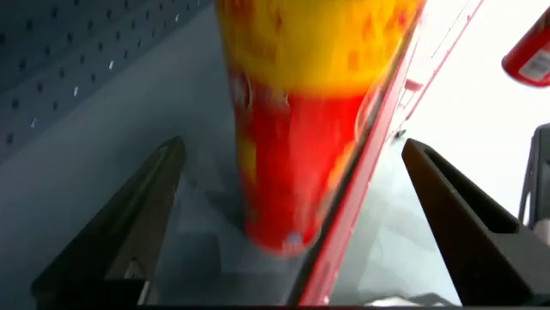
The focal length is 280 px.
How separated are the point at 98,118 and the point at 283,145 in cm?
26.9

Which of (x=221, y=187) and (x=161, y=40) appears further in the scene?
(x=161, y=40)

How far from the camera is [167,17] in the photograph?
394mm

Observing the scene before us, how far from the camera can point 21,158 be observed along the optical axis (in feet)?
0.91

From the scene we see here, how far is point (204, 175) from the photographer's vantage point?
26.9 centimetres

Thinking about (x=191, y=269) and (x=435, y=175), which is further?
(x=191, y=269)

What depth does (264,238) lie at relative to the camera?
0.21 meters

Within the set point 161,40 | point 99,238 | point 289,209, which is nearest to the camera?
point 99,238

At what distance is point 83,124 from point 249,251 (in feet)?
0.76

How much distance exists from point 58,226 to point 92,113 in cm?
13.5

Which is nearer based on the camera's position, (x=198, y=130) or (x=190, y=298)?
(x=190, y=298)

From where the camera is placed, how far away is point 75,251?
71mm

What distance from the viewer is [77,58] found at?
0.30 meters

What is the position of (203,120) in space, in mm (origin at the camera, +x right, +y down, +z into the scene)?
(-78, -43, 309)

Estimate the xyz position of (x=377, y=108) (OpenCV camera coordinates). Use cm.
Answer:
(11.9, -5.9, 32.7)

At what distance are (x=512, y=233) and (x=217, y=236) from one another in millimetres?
197

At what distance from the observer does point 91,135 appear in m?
0.29

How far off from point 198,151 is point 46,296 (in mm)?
228

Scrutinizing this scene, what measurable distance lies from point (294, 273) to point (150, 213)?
0.507 feet

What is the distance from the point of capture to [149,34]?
0.38 m

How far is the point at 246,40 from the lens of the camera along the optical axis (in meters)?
0.09

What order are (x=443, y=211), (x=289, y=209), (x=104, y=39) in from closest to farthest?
1. (x=443, y=211)
2. (x=289, y=209)
3. (x=104, y=39)

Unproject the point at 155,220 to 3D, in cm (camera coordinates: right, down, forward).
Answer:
(-4.0, 2.0, 9.6)
